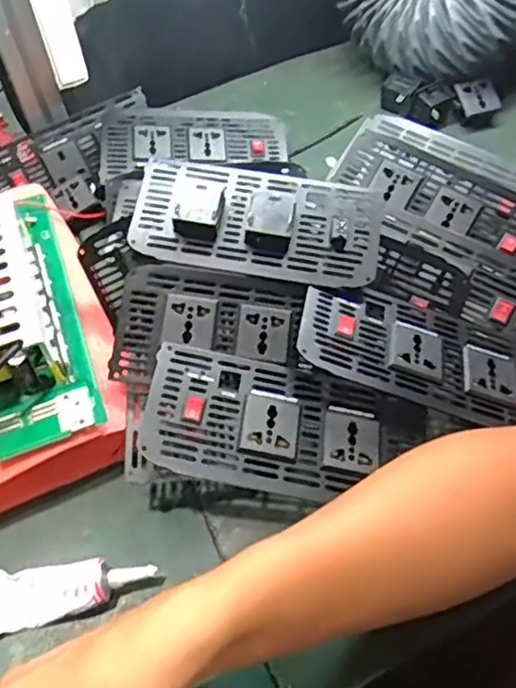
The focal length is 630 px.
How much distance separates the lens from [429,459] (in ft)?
1.206

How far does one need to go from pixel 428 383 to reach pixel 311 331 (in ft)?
0.284

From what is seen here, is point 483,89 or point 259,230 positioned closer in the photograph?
point 259,230

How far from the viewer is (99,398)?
1.431ft

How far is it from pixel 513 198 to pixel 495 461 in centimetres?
27.4

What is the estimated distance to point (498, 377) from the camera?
45.7 centimetres

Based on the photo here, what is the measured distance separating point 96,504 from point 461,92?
0.532m

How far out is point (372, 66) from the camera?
0.693m

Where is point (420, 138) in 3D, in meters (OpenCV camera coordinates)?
(0.152, -0.194, 0.585)

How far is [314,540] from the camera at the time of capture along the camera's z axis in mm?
320

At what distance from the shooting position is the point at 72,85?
587 mm

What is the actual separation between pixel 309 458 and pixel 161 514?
11.7cm

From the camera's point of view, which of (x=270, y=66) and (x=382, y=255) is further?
(x=270, y=66)

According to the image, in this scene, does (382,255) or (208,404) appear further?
(382,255)

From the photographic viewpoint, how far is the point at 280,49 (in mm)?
732

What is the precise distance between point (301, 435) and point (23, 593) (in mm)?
208

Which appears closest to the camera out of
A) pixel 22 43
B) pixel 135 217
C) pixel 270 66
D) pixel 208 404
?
pixel 208 404

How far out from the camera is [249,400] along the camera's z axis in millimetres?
435

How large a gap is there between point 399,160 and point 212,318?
9.24 inches

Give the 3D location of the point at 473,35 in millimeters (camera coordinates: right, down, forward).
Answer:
(211, -304, 606)

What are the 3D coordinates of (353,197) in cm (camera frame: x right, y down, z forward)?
(7.5, -11.5, 49.0)

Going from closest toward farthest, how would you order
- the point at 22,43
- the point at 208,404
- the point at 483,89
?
1. the point at 208,404
2. the point at 22,43
3. the point at 483,89

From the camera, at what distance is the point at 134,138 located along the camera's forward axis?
60.8 centimetres
